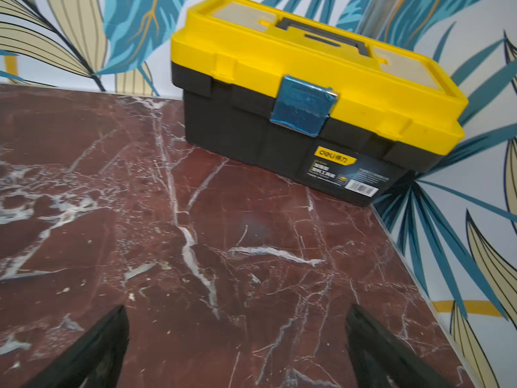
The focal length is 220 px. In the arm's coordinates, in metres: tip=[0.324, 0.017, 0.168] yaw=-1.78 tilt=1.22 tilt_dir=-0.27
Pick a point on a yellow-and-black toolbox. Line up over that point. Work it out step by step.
Yellow-and-black toolbox: pixel (311, 101)
Spot straight below the gripper: (209, 365)
Gap right in the picture ~ 0.089 m
Gap up in the picture ~ 0.222 m
Picture right, in the arm's axes = (cos(yaw), sin(yaw)) = (cos(-1.78), sin(-1.78)) = (-0.208, -0.978)
Picture up, in the arm's axes = (-sin(yaw), cos(yaw)) = (0.978, -0.208)
Move = gap right * picture right + gap up * picture up = 0.089 * (-0.208, -0.978) + 0.222 * (0.978, -0.208) = (0.199, -0.133) m
Target = tip + move = (0.324, 0.017) + (0.199, -0.133) = (0.523, -0.116) m
Distance to move = sqrt(0.199**2 + (-0.133)**2) = 0.239 m
Lined up before the move (within 0.02 m)? 0.239 >= 0.02, so no
